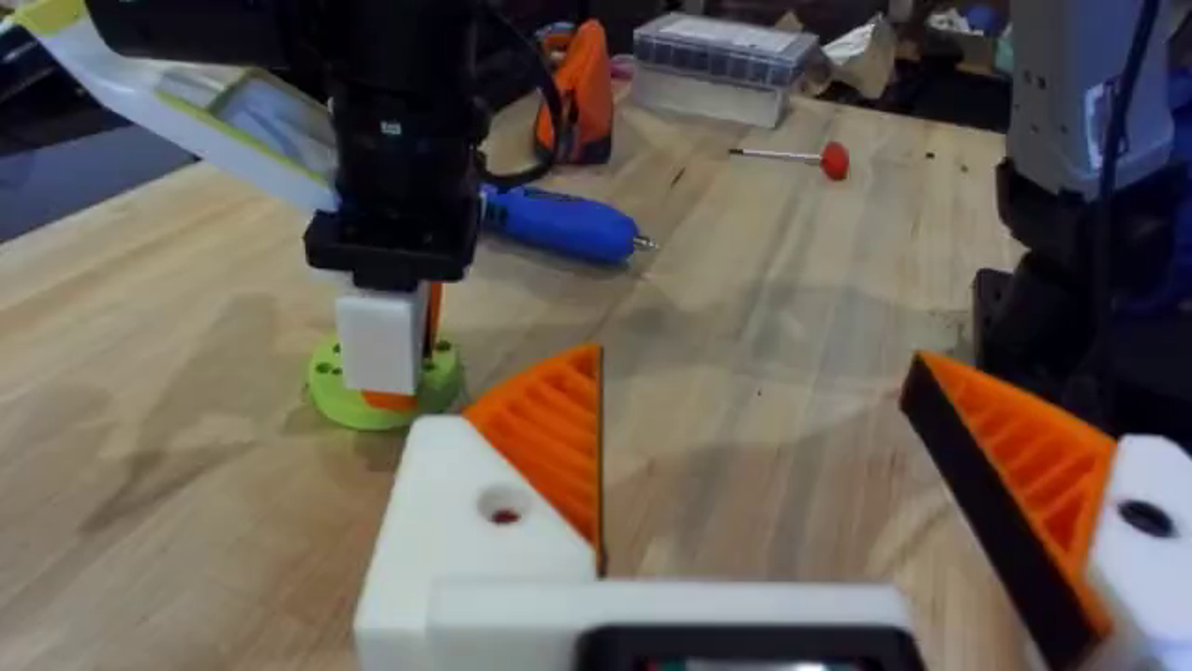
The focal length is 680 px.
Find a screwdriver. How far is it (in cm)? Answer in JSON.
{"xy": [568, 224], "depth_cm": 52.3}
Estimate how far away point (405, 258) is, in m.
0.28
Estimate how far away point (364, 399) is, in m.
0.38
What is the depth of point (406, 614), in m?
0.11
